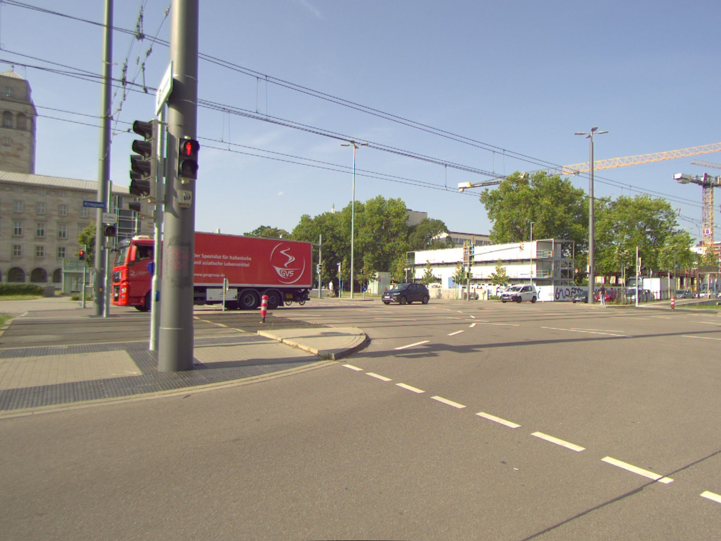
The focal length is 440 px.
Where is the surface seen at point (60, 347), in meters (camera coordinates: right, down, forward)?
(-5.18, 1.28, 7.63)

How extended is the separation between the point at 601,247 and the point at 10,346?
8685cm

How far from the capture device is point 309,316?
15.2 meters

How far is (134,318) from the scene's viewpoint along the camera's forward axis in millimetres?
13365

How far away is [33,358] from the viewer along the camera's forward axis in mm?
6786

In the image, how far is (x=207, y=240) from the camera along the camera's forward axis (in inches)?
851

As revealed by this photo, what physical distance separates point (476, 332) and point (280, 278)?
14.8m

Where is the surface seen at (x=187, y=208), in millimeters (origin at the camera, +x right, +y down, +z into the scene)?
(-2538, -866, 6511)

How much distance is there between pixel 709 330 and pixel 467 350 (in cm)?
985

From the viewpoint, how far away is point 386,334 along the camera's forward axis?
34.4 feet

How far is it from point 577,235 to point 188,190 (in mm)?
81675

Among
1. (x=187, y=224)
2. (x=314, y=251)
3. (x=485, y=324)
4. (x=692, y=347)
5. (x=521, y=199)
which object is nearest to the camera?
(x=187, y=224)

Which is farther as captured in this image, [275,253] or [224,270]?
[275,253]

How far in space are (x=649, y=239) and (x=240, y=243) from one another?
78037 millimetres

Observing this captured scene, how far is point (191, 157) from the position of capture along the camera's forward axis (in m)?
6.33

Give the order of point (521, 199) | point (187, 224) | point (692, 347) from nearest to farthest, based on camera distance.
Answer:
point (187, 224)
point (692, 347)
point (521, 199)

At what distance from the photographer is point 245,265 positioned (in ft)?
75.1

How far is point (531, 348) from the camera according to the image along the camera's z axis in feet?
29.2

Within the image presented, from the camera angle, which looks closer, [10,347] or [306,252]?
[10,347]

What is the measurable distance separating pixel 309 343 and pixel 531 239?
64.7 m

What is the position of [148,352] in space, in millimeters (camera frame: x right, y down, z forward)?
(-3641, 1353, 7619)

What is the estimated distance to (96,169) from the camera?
17054 millimetres

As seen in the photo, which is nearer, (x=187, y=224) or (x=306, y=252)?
(x=187, y=224)
